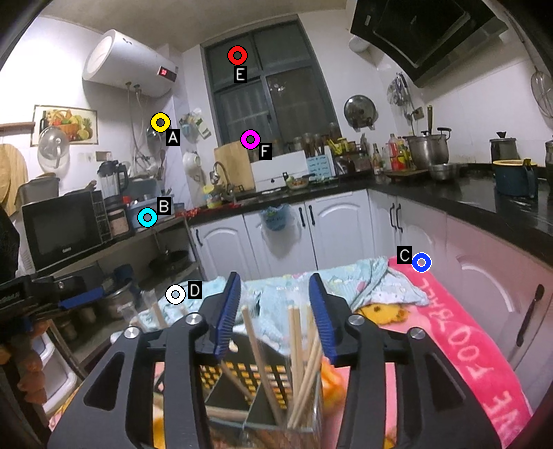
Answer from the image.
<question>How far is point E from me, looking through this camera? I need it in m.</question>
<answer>1.73</answer>
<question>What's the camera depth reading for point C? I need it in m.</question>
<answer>0.63</answer>
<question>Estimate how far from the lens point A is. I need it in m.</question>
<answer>1.47</answer>
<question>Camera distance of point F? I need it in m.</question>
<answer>1.95</answer>
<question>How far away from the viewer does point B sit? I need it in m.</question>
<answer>1.14</answer>
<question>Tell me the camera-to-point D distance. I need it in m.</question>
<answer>0.61</answer>
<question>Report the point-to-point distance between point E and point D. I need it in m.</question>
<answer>2.38</answer>
